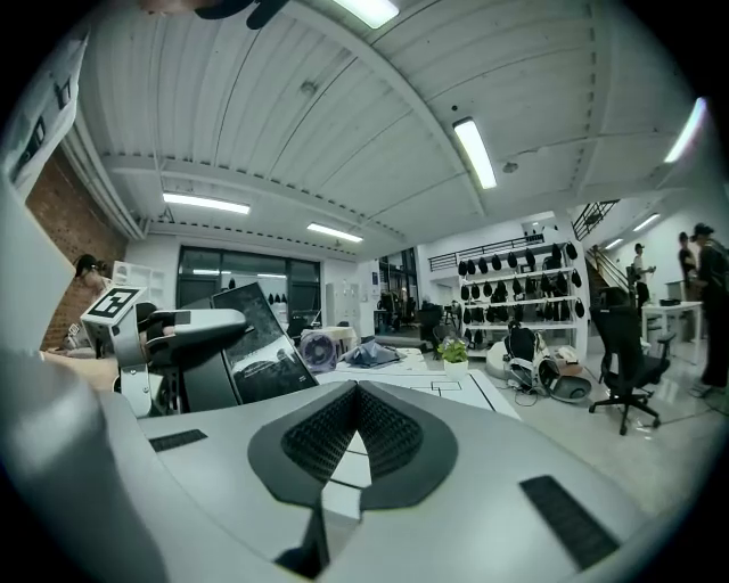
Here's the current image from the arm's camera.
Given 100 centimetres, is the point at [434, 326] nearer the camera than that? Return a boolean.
false

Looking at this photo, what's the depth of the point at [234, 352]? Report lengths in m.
Depth: 0.178 metres.

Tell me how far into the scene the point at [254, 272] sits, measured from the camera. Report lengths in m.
I'd say 3.873 metres.

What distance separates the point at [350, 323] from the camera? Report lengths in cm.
The point at [350, 323] sits about 466.5 centimetres away.

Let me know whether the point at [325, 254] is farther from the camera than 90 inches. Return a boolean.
true

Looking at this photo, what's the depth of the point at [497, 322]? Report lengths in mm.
Estimated at 2491 millimetres.

